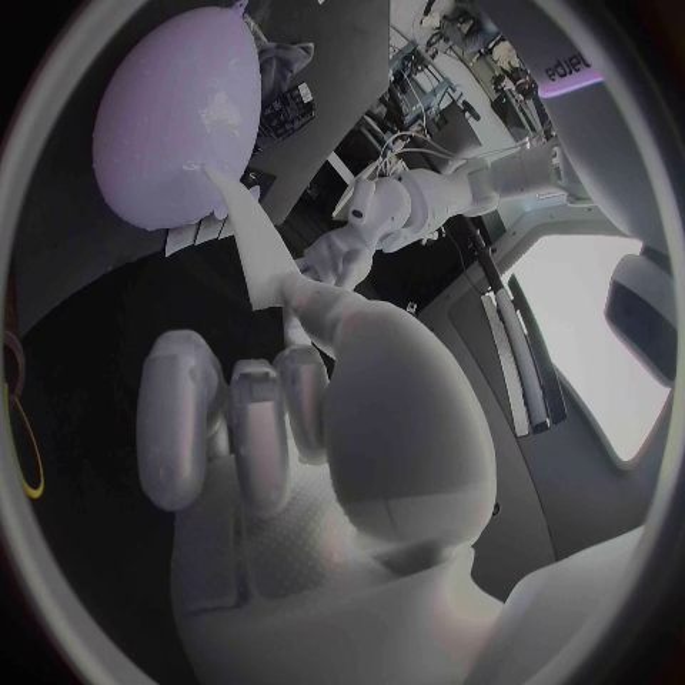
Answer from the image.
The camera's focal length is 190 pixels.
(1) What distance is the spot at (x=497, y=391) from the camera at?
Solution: around 127.7 cm
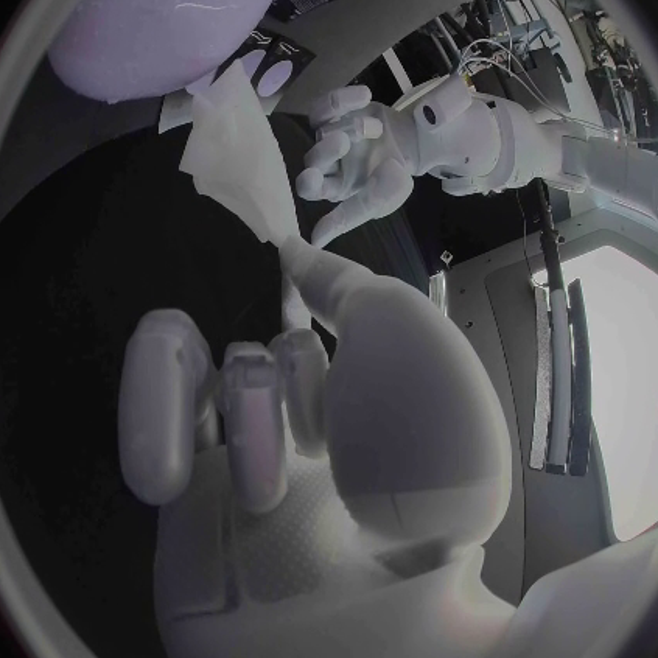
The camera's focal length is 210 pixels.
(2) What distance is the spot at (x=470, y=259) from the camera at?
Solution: around 260.0 cm
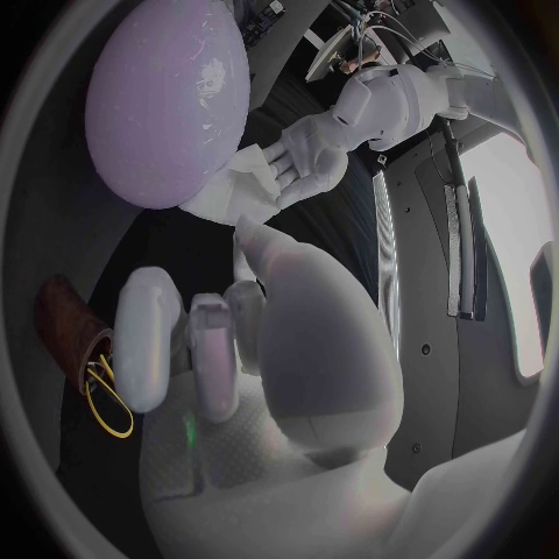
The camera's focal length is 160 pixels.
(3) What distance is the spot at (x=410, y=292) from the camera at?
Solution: around 126.2 cm
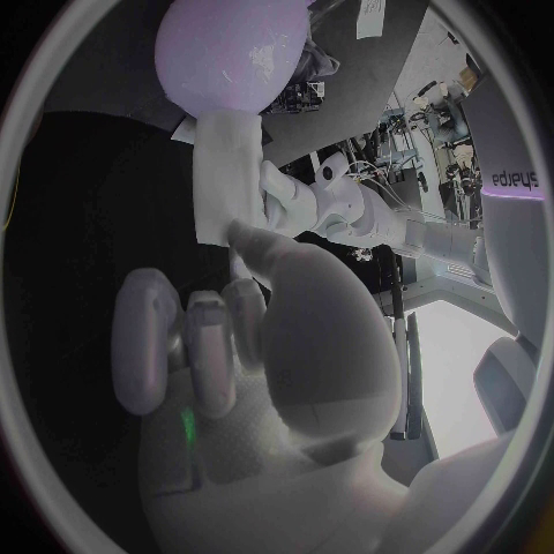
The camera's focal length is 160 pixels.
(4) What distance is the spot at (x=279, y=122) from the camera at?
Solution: around 38.3 cm
